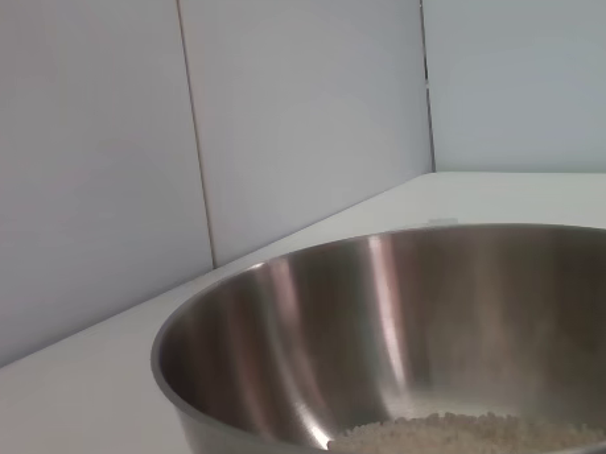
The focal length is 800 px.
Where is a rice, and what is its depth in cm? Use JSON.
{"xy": [452, 436], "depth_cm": 37.0}
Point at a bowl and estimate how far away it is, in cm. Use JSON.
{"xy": [598, 329], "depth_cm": 35.3}
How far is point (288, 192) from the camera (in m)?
0.769
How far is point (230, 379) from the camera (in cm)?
34.5
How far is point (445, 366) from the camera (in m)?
0.391
